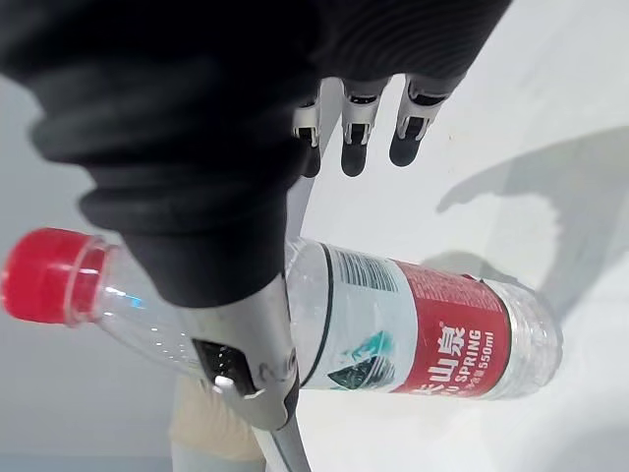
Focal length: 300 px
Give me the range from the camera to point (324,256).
0.109 m

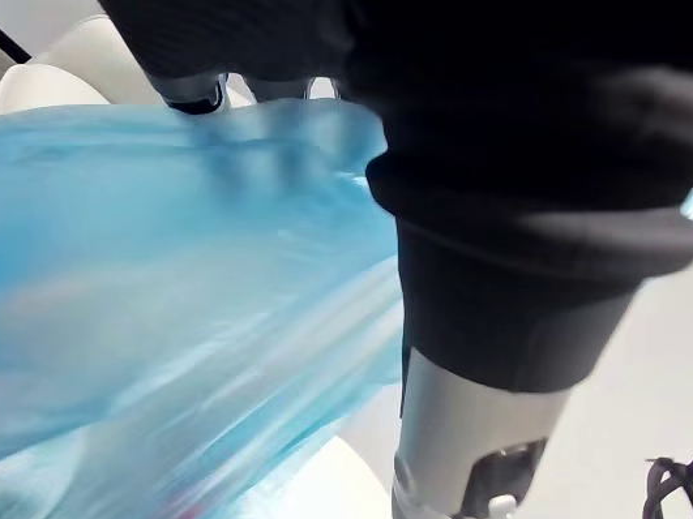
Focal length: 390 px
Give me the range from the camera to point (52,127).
0.118 m

